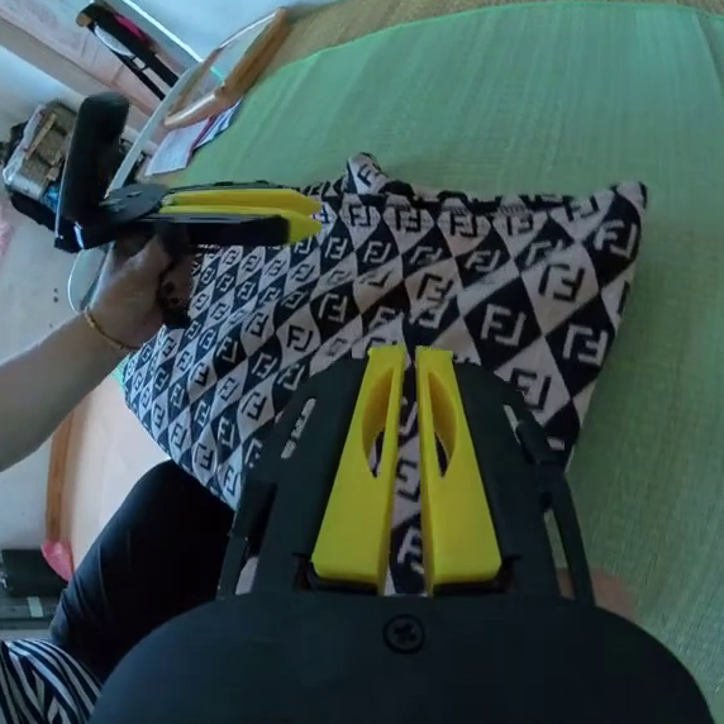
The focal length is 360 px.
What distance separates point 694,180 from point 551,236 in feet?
0.611

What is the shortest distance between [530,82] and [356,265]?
1.173 feet

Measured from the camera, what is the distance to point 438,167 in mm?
409

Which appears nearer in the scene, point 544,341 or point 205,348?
point 544,341

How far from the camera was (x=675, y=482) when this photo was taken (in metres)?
0.199

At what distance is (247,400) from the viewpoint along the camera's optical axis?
0.402 metres

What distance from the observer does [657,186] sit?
24.9 centimetres

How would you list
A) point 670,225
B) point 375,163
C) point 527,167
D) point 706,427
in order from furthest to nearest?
point 375,163 → point 527,167 → point 670,225 → point 706,427

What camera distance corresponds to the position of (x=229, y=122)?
833 millimetres

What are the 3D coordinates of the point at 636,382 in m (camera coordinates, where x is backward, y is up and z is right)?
(-0.236, -0.018, 0.224)

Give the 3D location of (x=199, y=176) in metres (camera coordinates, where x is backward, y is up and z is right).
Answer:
(-0.832, 0.487, -0.447)

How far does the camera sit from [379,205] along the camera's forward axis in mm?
402

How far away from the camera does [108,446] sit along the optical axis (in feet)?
7.819

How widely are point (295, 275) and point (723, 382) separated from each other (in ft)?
1.580

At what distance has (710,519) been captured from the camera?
173 mm

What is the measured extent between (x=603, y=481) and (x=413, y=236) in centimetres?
30.7

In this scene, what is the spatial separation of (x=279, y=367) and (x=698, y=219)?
474 millimetres

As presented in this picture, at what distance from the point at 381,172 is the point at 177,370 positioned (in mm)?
403

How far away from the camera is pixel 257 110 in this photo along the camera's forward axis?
2.510 ft

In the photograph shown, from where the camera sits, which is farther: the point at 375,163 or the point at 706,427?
the point at 375,163

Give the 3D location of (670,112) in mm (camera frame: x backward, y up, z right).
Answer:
(-243, 295, 344)

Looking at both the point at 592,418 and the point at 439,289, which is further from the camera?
the point at 439,289

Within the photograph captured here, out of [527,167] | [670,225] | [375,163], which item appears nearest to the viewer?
[670,225]
